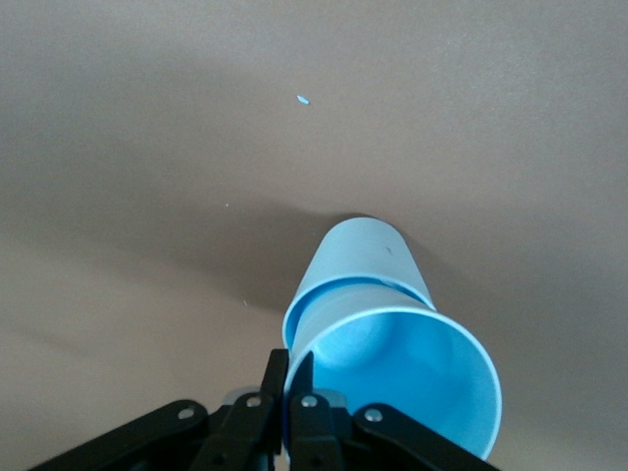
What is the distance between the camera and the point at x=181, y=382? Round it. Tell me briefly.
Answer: 31 centimeters, roughly.
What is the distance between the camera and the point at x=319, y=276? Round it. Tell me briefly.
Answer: 17 centimeters, roughly.
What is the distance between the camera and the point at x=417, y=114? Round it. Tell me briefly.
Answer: 22 centimeters, roughly.
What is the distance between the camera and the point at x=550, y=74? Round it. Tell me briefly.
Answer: 21 centimeters, roughly.
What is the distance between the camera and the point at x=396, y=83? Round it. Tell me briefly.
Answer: 22 centimeters, roughly.
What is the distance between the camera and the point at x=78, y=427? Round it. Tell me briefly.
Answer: 33 centimeters, roughly.
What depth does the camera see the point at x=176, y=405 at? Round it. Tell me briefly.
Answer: About 11 centimeters from the camera.
